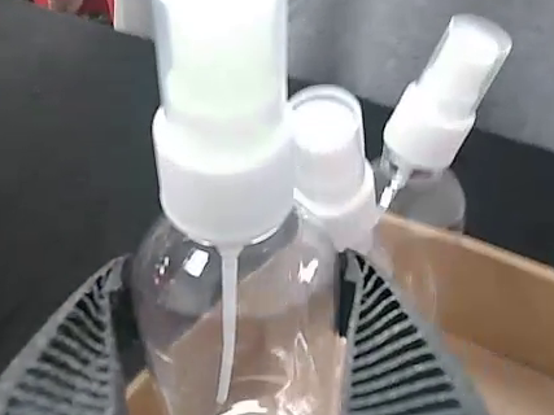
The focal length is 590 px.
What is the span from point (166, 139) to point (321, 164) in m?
0.061

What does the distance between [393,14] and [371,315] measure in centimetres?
37.6

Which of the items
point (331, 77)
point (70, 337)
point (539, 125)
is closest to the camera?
point (70, 337)

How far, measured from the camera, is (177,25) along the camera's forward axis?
0.252ft

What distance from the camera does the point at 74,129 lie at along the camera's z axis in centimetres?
39.4

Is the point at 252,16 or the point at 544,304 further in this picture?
the point at 544,304

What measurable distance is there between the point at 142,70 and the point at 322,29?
148mm

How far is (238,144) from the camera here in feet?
0.293

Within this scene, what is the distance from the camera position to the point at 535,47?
382mm

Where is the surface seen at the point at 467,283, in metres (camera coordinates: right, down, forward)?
(0.075, 0.030, 0.233)

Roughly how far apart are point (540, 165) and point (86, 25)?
388 mm

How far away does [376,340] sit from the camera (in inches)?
4.05

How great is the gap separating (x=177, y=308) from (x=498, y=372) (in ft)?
0.584

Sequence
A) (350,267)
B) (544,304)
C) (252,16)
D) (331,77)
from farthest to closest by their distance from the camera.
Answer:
1. (331,77)
2. (544,304)
3. (350,267)
4. (252,16)

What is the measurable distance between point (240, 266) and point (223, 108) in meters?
0.034

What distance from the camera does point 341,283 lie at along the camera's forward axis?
0.398ft

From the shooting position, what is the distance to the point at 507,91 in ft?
1.309

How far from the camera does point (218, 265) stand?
107 mm

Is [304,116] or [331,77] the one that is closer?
[304,116]

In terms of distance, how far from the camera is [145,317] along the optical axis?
0.111 m

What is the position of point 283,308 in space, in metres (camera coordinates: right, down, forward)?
(0.001, 0.019, 0.112)

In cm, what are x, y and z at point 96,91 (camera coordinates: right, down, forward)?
(-13.2, -8.5, 42.8)

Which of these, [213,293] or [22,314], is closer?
[213,293]
